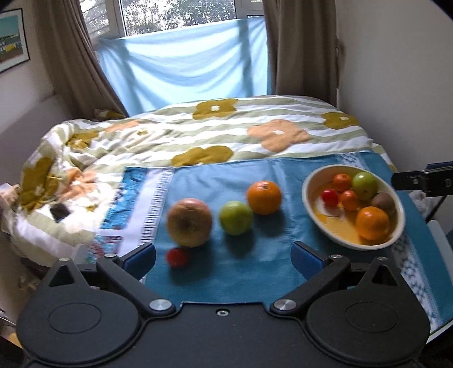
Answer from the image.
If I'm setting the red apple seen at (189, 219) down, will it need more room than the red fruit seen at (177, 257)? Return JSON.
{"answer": "yes"}

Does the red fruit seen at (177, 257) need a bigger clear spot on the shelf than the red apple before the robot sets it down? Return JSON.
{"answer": "no"}

